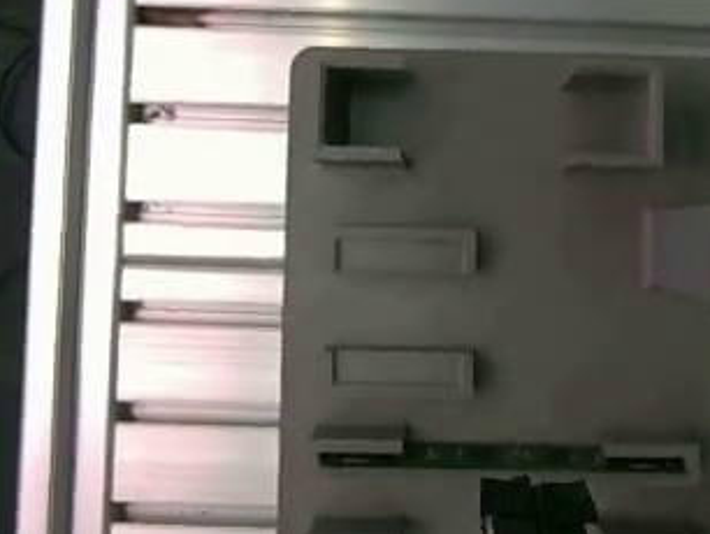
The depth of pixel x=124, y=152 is 38.4 cm.
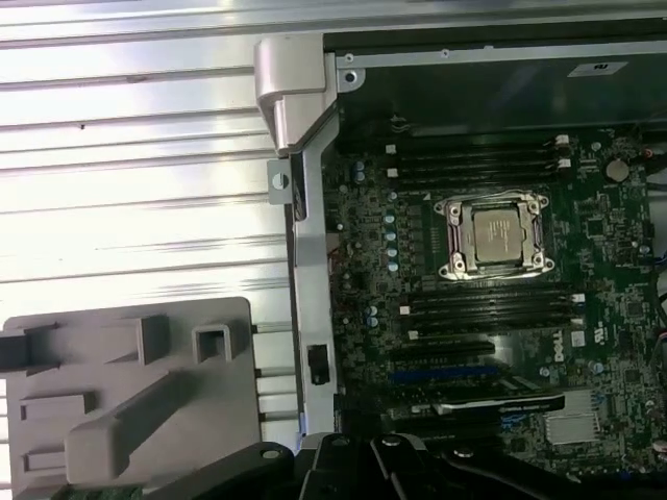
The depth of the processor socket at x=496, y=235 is 35.4 cm.
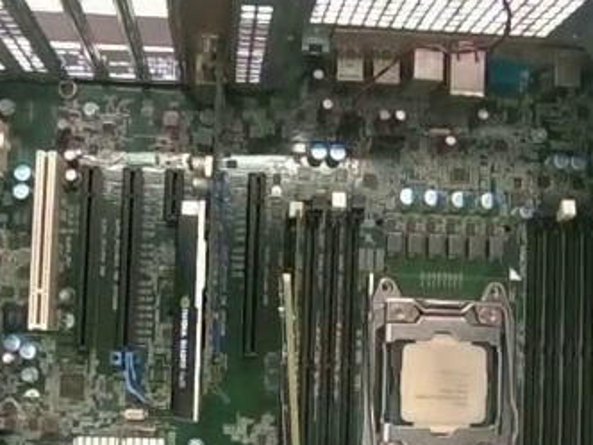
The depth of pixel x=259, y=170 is 36.3 cm.
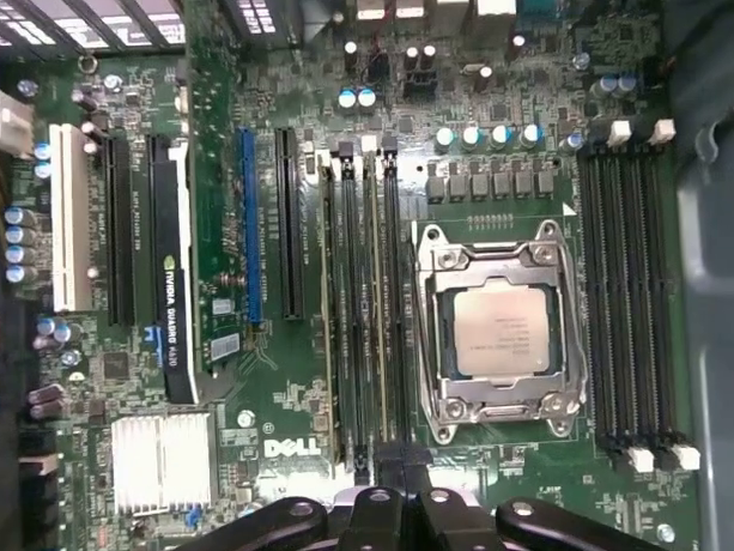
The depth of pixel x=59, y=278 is 21.3 cm.
